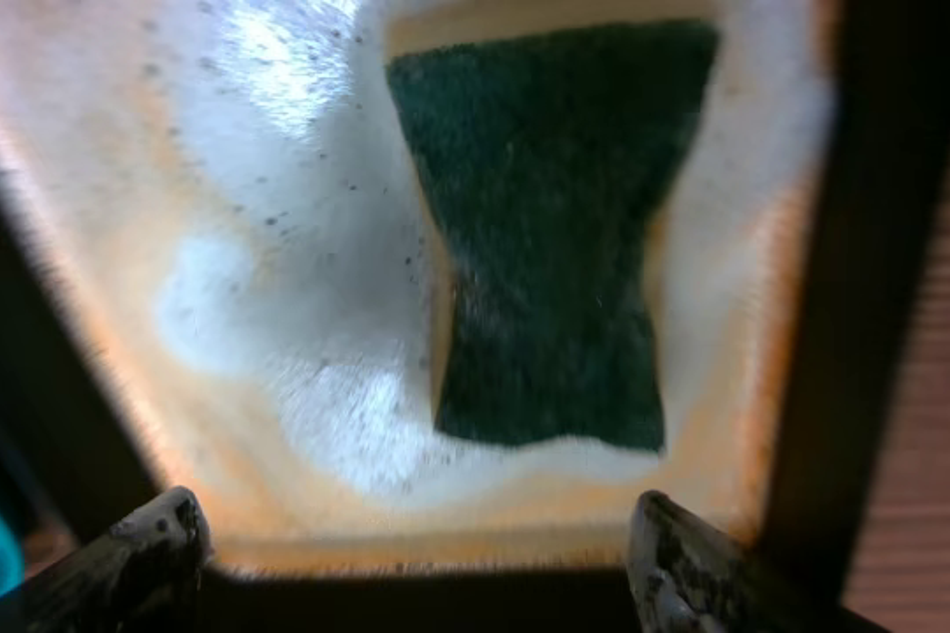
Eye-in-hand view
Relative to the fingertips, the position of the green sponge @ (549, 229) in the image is higher.
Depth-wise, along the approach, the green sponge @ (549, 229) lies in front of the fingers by 38 millimeters.
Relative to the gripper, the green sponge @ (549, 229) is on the right.
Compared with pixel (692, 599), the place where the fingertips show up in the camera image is higher.
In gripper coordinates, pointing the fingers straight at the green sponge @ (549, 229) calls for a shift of 27 millimeters to the right and 39 millimeters up.
